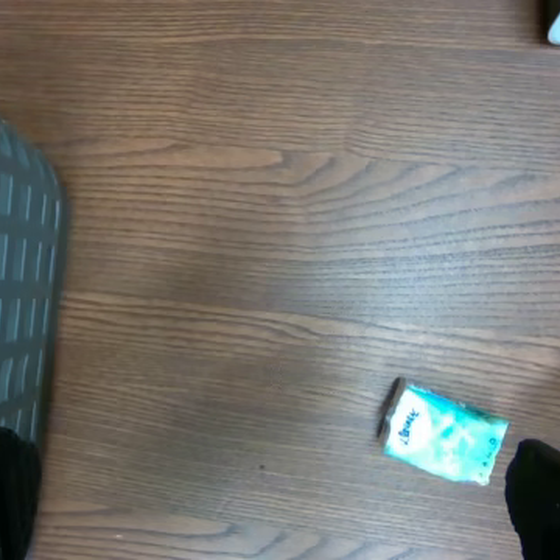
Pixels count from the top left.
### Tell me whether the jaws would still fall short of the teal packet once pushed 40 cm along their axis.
no

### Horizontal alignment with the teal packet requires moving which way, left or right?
right

